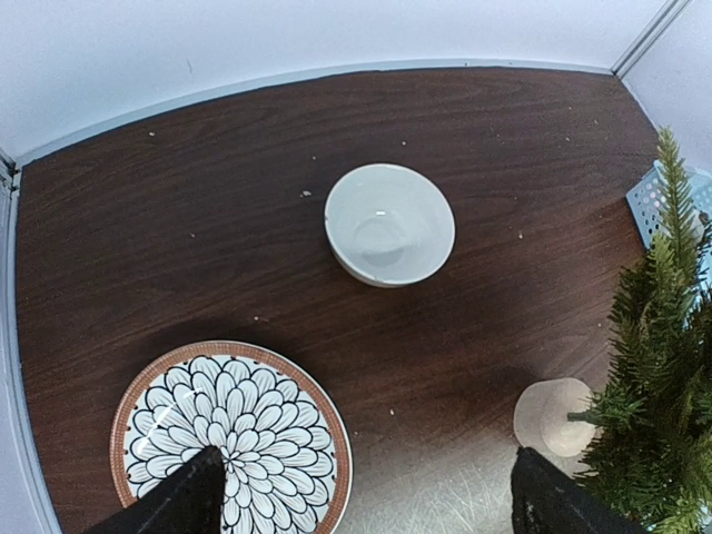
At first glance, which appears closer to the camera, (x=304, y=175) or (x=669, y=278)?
(x=669, y=278)

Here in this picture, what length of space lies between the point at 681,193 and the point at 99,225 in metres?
0.497

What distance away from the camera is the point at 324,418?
0.293 metres

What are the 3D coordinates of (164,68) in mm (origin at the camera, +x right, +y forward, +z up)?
(-248, 365, 258)

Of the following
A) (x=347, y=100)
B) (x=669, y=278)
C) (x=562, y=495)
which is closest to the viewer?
(x=562, y=495)

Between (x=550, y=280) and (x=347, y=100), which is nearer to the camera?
(x=550, y=280)

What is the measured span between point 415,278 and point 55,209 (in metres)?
0.414

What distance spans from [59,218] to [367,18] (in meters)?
0.454

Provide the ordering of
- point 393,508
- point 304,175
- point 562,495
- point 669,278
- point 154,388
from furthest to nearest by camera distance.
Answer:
point 304,175 > point 393,508 > point 154,388 > point 669,278 > point 562,495

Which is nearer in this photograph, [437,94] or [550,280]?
[550,280]

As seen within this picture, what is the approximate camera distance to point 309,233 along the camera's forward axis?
0.372 meters

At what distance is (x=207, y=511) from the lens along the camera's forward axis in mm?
79

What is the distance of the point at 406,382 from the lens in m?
0.342

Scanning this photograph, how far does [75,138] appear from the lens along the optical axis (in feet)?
1.200

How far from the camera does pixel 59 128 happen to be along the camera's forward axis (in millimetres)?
353

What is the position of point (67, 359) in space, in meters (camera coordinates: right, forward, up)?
(-0.298, 0.286, -0.081)

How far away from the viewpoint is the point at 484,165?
0.444m

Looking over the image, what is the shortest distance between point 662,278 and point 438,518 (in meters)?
0.288

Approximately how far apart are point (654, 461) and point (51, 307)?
1.701 feet

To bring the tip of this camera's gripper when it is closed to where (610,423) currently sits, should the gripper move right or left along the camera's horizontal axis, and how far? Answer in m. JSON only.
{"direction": "right", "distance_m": 0.136}

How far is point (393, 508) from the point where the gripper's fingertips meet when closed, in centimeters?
26.3

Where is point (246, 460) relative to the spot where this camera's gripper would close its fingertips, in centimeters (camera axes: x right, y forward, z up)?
(-10.4, 19.2, -10.3)

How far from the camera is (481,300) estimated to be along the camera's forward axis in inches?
15.02

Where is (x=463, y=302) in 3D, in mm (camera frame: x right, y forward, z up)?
(101, 377, -24)

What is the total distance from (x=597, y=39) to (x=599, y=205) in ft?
1.299

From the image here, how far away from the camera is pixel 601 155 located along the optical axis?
506mm

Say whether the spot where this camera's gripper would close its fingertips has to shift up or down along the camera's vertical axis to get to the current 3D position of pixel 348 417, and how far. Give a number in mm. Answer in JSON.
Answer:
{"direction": "down", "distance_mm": 73}
